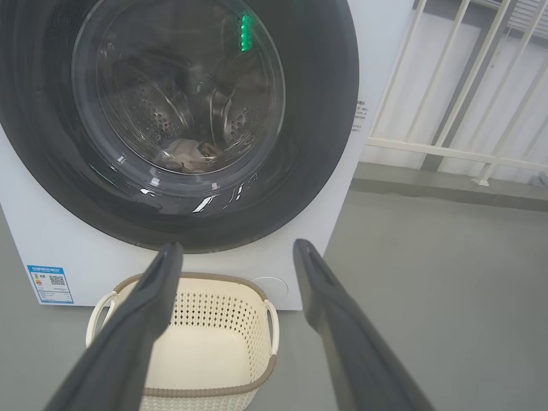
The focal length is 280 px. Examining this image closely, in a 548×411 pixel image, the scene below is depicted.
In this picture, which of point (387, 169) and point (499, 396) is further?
point (387, 169)

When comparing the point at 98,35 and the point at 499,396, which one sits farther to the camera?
the point at 499,396

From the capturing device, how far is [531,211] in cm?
151.4

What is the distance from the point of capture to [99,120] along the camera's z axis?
0.374 m

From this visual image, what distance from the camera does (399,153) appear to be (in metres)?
1.581

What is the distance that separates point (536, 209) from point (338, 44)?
177.3cm

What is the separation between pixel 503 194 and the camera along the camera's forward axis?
4.850 feet

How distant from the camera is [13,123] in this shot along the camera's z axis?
0.288 m

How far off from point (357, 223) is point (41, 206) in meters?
0.976

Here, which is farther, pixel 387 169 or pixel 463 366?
pixel 387 169

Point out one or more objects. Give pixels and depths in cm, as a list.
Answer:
- door [325, 132]: 38.1 cm

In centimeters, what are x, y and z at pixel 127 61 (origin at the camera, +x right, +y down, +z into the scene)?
(-19.7, -19.5, 34.7)

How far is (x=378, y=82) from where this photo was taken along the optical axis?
399mm

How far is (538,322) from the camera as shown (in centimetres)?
79.4

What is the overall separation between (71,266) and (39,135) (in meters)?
0.259

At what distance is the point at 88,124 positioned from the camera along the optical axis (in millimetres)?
364

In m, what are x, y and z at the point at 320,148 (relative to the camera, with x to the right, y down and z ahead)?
(0.065, -0.079, 0.392)

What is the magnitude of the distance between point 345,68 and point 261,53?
0.350ft
